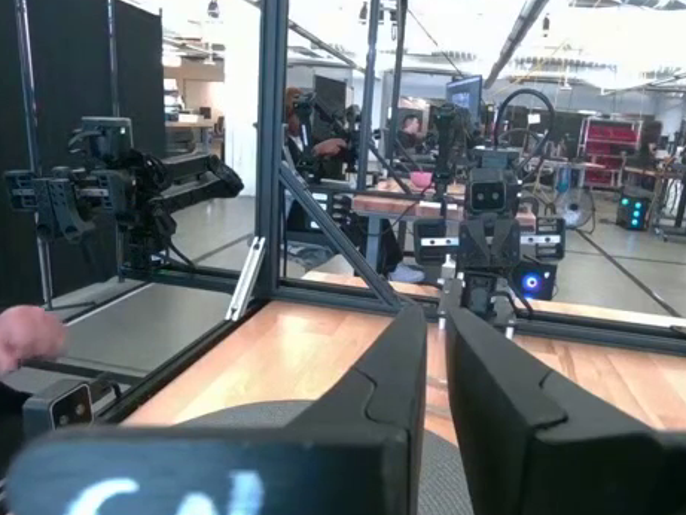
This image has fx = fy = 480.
> What is the depth value of the point at (625, 222)? Round it.
4.7 meters
> What is the depth value of the point at (578, 124)? Round it.
4.5 meters
> What is the depth value of the point at (265, 362)? Round it.
0.7 meters
